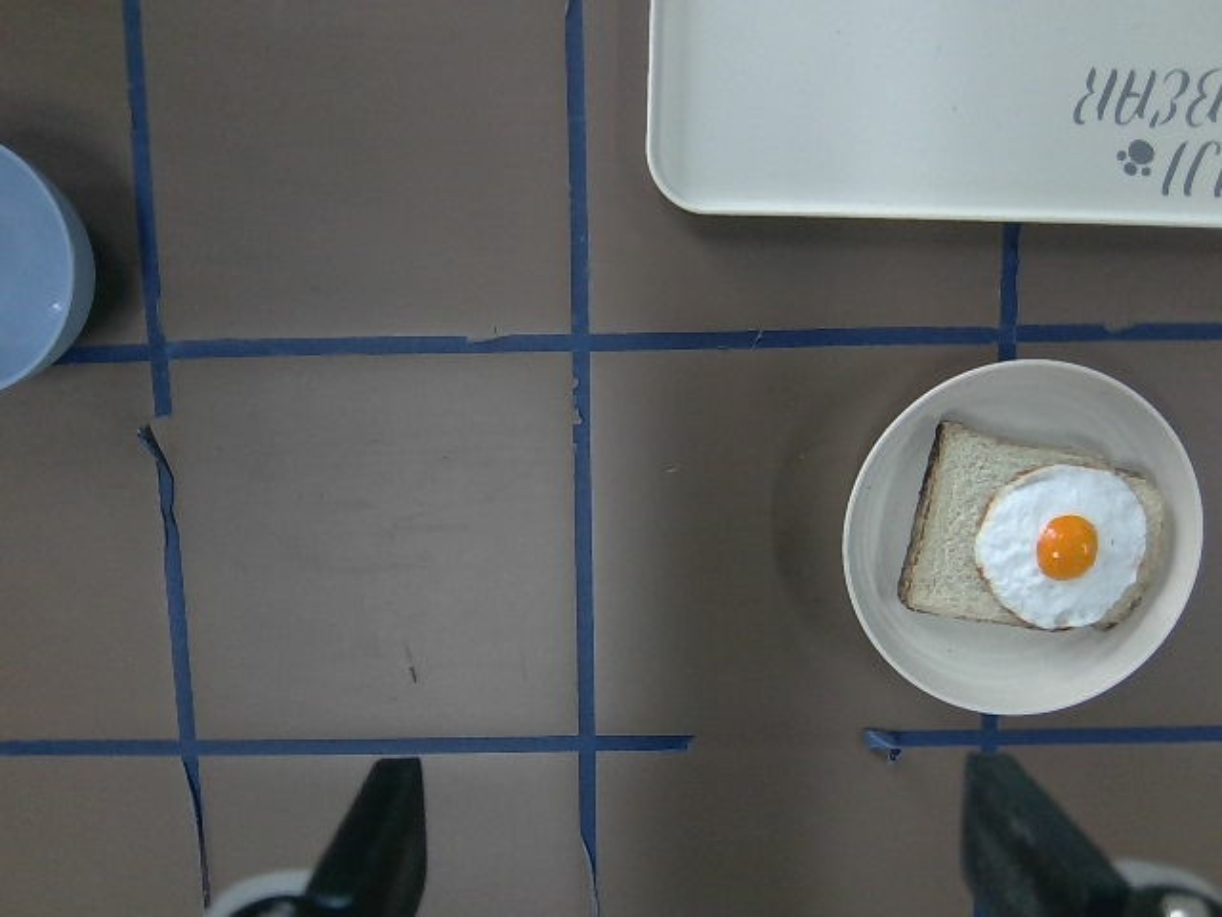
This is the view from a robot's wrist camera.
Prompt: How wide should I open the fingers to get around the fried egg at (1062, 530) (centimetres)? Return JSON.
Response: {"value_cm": 9.4}

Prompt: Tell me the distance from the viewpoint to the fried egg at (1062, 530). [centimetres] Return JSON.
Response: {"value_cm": 48.3}

